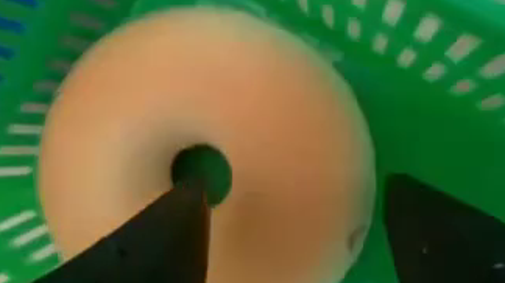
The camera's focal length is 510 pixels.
Would the green basket at (x=494, y=83) be close enough for the gripper fingertips to reach if they can move at most 3.5 inches in a straight line? Answer yes or no.
Answer: Yes.
left or right: which way does the tan donut at (x=245, y=100) go to reach the green basket at (x=494, y=83)?
Answer: Right.
